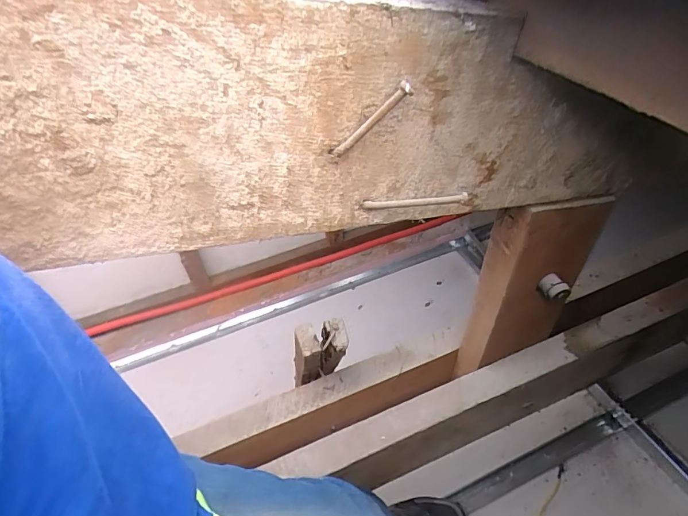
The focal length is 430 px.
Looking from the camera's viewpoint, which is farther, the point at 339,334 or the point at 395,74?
the point at 339,334

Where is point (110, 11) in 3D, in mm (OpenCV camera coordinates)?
(-103, -109, 191)

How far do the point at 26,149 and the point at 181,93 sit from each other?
0.078m

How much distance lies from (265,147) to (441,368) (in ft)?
1.537

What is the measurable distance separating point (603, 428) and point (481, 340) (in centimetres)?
67.4

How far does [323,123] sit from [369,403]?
44.4cm

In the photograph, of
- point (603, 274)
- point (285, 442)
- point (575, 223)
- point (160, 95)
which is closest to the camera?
point (160, 95)

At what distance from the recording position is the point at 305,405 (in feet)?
1.905

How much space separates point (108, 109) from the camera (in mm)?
213

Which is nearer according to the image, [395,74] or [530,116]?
[395,74]

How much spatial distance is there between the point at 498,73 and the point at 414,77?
6.8 cm

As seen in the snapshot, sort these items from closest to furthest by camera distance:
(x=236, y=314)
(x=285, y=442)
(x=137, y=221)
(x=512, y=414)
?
(x=137, y=221)
(x=285, y=442)
(x=512, y=414)
(x=236, y=314)

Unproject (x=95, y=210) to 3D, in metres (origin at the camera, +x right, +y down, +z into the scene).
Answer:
(-0.137, -0.026, 0.239)

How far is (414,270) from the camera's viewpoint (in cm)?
140.1

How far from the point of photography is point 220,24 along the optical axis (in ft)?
0.687

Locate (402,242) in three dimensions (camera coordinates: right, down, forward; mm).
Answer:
(192, -50, 1429)

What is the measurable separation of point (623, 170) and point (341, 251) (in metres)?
1.019

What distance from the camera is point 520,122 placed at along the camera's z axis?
1.078 ft

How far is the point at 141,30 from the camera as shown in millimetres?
199

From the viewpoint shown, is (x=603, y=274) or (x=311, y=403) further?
(x=603, y=274)

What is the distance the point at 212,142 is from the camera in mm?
242

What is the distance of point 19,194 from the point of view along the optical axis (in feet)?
0.719

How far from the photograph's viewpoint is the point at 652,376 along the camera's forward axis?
106.3 cm
